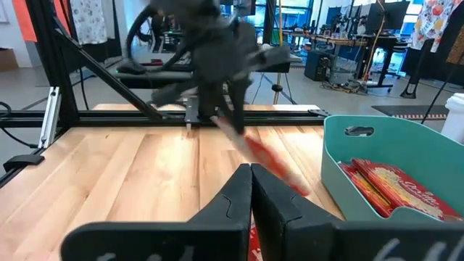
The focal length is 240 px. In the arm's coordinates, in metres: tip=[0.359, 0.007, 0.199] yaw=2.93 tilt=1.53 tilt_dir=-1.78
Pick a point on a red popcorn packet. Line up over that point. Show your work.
Red popcorn packet: pixel (399, 188)
Spot straight below the gripper: below the picture
Gap right in the picture ≈ 0.270 m
Gap up in the picture ≈ 0.216 m
Picture right, in the arm's axes = (cos(yaw), sin(yaw)) = (cos(2.93), sin(2.93)) = (-0.978, 0.210)
Picture up, in the arm's axes = (-sin(yaw), cos(yaw)) = (-0.210, -0.978)
Move = gap right × picture right + gap up × picture up = 0.270 × (-0.978, 0.210) + 0.216 × (-0.210, -0.978) = (-0.309, -0.155) m
Goal = tip + move = (0.359, 0.007) + (-0.309, -0.155) = (0.050, -0.148) m
Length of the move = √((-0.309)² + (-0.155)²) = 0.346 m
Lined up already (within 0.02 m)? 0.346 ≥ 0.02, so no
